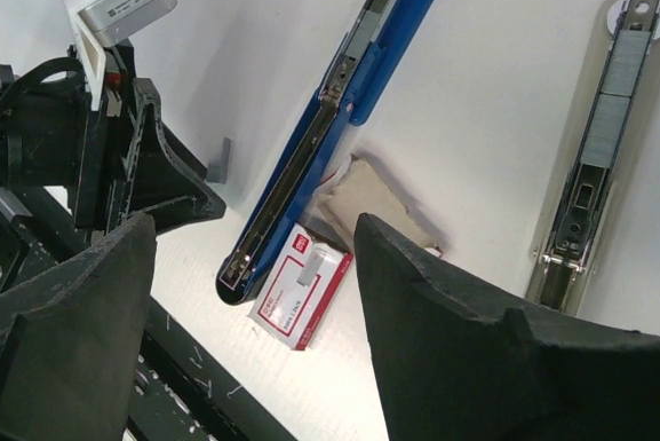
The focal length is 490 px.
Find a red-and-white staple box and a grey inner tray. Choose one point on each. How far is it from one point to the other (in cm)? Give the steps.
Red-and-white staple box: at (299, 286), depth ≈ 29.9 cm
Grey inner tray: at (374, 198), depth ≈ 30.0 cm
Gap in the image plane ≈ 7.1 cm
Depth gap = 30.0 - 29.9 = 0.1 cm
Straight-line distance = √(gap in the image plane² + depth gap²) = √(7.1² + 0.1²) = 7.1 cm
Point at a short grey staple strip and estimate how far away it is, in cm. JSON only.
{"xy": [220, 160], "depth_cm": 36.6}
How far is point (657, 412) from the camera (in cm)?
4.2
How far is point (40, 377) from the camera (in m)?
0.070
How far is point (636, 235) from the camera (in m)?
0.234
